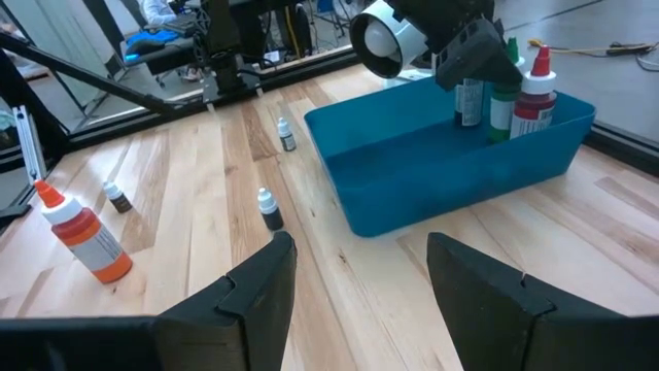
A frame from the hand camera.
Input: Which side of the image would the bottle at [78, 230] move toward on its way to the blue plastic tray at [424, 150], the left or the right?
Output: right
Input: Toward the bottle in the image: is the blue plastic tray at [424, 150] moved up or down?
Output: down
